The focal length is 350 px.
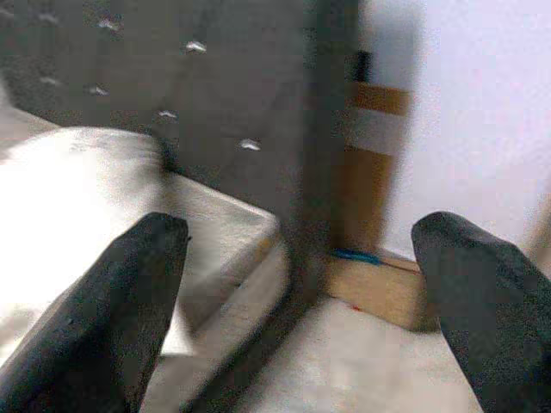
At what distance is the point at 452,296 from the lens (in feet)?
0.28

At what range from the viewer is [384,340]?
977 mm

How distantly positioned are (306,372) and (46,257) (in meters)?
0.67

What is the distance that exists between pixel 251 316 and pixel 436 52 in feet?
2.37

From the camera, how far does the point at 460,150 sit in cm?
85.3

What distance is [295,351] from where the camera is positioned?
92.7 cm

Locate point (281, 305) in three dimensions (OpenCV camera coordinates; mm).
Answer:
(15, 236, 804)

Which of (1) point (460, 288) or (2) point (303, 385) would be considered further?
(2) point (303, 385)

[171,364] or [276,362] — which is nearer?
[171,364]

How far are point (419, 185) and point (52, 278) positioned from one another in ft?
2.77

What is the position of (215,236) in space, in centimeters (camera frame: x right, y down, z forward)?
(-12.2, 6.7, 71.5)

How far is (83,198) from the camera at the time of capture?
0.55 meters

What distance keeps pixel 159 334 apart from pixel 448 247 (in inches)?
2.87

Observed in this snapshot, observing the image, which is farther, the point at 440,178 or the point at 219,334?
the point at 440,178

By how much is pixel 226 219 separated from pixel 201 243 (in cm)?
9.3

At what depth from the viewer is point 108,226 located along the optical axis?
0.51m

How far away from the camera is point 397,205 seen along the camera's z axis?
3.259 ft

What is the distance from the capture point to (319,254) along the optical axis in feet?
2.85

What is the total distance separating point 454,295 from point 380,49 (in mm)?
900

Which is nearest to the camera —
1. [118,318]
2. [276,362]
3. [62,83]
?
[118,318]

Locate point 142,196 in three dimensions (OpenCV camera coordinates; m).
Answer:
(-0.227, -0.011, 0.595)

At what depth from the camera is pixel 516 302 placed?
0.06m

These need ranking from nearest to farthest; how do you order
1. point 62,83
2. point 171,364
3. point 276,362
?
point 171,364 → point 276,362 → point 62,83
